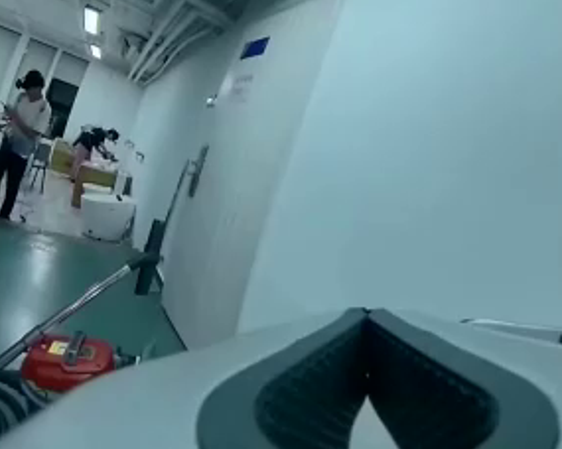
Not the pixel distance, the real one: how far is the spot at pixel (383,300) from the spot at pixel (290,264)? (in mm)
404 mm
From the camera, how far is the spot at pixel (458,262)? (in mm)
607 mm
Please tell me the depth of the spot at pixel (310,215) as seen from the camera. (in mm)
1038 mm
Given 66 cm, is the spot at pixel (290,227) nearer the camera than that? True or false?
false
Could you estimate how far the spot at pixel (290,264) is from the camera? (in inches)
42.8 in
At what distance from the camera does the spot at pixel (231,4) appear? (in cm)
225.0 cm
